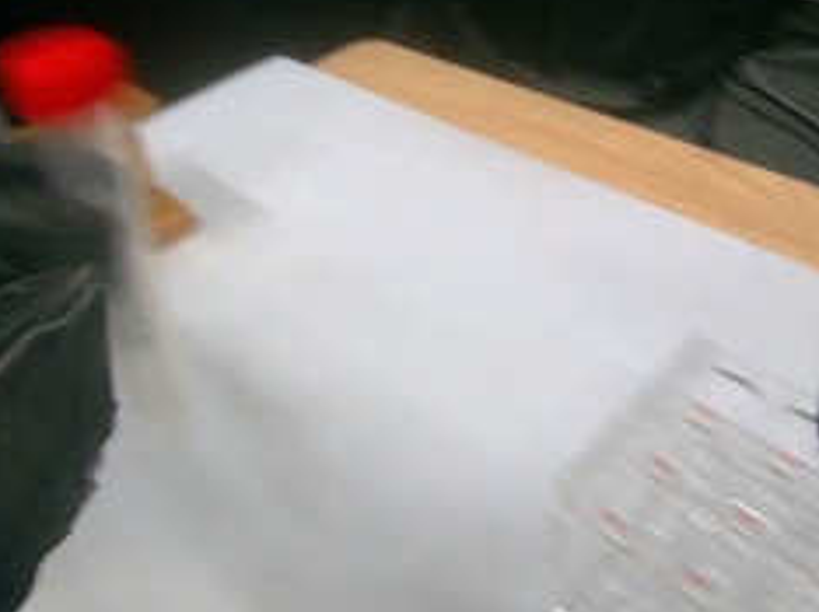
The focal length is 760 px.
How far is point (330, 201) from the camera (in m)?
0.456
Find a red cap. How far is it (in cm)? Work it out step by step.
Location: (61, 64)
Endpoints: (5, 96), (111, 42)
Size in the image = sqrt((111 - 5)**2 + (96 - 42)**2) = 119 px
Actual size ~ 2.2 cm
Depth = focal length * actual size / size in the image = 760 * 2.2 / 119 = 14.1 cm
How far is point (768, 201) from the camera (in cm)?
44.2
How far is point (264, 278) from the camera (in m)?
0.407
